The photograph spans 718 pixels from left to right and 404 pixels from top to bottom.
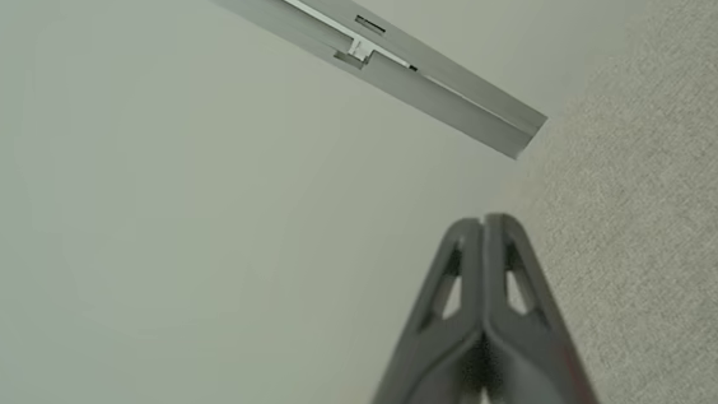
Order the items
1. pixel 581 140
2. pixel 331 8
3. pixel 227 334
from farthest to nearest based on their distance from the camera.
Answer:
pixel 227 334 → pixel 331 8 → pixel 581 140

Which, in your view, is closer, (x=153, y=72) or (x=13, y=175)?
(x=153, y=72)

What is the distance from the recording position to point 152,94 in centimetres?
80.7

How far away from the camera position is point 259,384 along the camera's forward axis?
1076 millimetres

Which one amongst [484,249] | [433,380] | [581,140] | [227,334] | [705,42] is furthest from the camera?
[227,334]

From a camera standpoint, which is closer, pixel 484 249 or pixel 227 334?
pixel 484 249

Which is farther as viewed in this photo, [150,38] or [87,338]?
[87,338]

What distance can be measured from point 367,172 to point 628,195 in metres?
0.559

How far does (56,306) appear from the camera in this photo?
3.340ft

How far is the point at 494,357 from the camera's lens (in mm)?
80

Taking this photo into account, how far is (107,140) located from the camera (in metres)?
0.850

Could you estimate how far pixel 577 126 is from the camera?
1.250ft

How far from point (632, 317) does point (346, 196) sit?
2.042 feet

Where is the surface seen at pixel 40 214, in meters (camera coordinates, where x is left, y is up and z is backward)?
(0.428, -0.016, -0.926)

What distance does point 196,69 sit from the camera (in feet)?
2.561

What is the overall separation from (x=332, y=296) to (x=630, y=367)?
73.5 centimetres

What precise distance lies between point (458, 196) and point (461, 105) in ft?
0.440

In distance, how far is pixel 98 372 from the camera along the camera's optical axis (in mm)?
1091

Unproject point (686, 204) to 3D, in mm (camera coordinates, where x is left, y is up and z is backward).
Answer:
(-138, -1, -247)

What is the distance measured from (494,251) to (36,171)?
90.3 cm

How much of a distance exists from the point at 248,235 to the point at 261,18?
1.020 ft

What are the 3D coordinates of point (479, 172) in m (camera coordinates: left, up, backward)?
(-0.159, 0.039, -0.815)

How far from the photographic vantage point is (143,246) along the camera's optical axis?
3.085 ft
